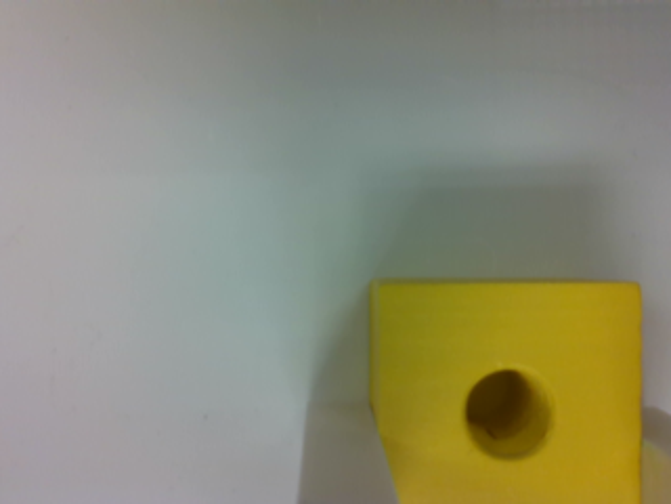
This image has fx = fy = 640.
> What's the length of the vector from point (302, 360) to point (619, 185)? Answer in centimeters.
Roughly 8.5 centimeters.
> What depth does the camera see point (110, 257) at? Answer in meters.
Somewhere near 0.153 meters.
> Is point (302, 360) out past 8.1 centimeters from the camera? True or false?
True
